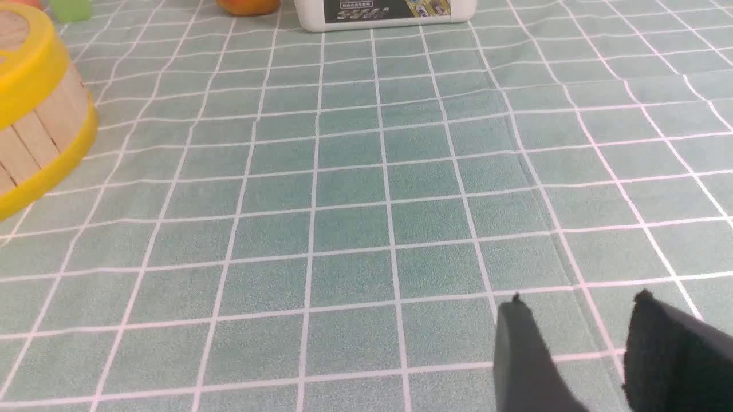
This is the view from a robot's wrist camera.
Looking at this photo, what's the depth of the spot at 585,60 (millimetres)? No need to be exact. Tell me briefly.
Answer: Along the camera's viewing axis, the spot at 585,60 is 451 mm out.
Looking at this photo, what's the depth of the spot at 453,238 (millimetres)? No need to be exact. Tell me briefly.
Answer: Along the camera's viewing axis, the spot at 453,238 is 308 mm out.
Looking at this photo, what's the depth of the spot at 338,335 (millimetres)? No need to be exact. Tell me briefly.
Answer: Along the camera's viewing axis, the spot at 338,335 is 267 mm out.
